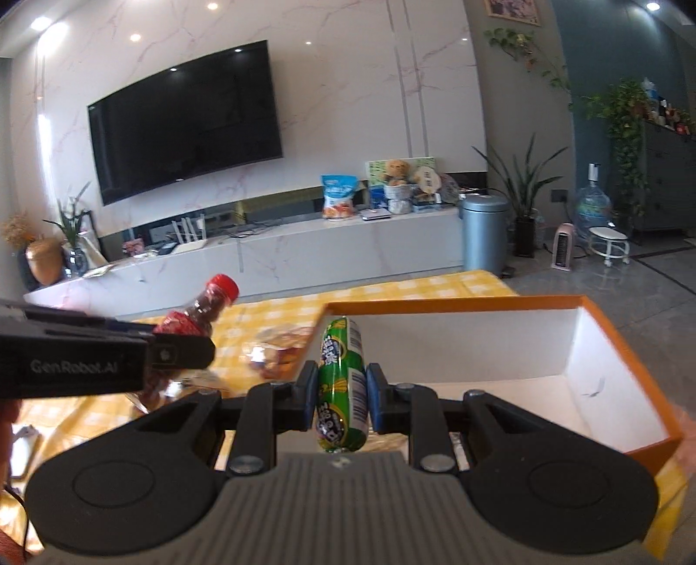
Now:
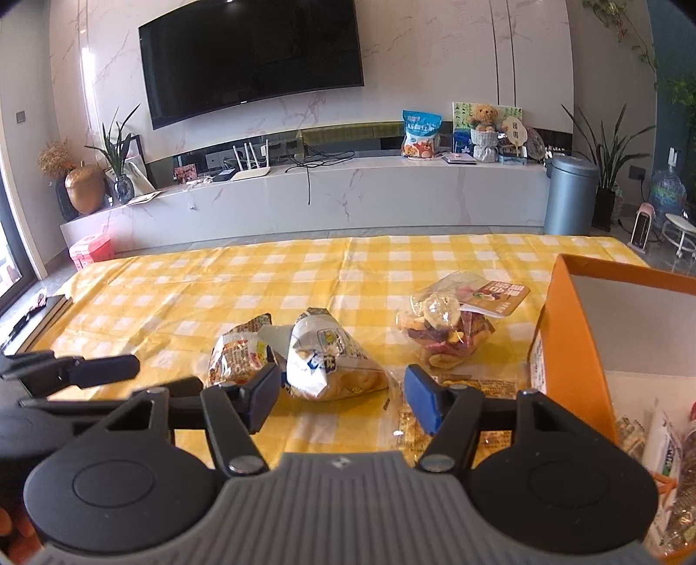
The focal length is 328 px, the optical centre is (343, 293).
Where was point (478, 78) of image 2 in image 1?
[390, 134]
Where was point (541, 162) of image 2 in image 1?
[455, 205]
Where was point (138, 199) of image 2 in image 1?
[93, 272]
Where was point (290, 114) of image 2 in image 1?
[222, 188]
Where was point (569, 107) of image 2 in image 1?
[480, 147]
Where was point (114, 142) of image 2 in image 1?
[69, 217]
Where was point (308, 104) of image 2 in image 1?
[237, 178]
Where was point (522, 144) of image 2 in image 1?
[435, 191]
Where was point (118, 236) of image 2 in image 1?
[77, 307]
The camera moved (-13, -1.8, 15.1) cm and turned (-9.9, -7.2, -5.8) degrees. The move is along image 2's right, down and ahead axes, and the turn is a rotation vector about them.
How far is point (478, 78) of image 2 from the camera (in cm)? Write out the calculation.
Same point in image 1: (390, 134)
Lens distortion: too large to triangulate
Depth by eye ≈ 129.3 cm
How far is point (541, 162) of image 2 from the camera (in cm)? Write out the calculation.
Same point in image 1: (455, 205)
Lens distortion: too large to triangulate
Depth by eye ≈ 138.8 cm
